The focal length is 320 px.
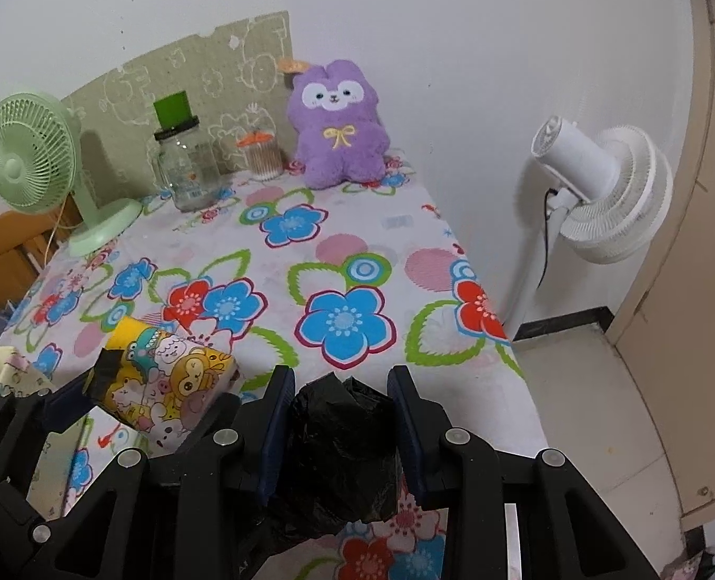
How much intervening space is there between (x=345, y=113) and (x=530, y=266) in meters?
0.489

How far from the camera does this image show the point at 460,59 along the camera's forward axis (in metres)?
0.452

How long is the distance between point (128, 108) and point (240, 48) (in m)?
0.243

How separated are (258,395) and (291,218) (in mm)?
242

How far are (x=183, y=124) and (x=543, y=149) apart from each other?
56.6 cm

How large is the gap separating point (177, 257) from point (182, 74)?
0.348 m

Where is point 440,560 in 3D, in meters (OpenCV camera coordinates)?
(0.049, 0.149, 0.128)

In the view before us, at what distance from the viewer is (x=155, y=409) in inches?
4.36

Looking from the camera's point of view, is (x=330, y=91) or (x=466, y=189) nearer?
(x=330, y=91)

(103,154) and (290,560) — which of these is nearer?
(290,560)

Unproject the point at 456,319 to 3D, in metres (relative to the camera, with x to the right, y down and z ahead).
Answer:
(0.080, 0.024, 0.255)

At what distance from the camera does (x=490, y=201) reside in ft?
2.176

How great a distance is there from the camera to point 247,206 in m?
0.432

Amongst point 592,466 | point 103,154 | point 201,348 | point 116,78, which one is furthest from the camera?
point 592,466

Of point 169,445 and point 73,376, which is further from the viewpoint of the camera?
point 73,376

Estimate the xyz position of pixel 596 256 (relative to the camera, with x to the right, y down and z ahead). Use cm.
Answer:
(43.4, -6.2, 46.8)

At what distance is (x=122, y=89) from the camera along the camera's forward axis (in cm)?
39.3

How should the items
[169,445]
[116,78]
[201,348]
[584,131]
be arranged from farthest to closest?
[584,131]
[116,78]
[201,348]
[169,445]

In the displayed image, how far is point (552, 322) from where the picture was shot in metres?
1.036

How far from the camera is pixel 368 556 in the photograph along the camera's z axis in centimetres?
13.5

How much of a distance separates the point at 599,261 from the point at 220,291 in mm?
614

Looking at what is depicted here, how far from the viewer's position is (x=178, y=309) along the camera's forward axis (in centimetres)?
29.1

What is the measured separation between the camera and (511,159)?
1.950ft
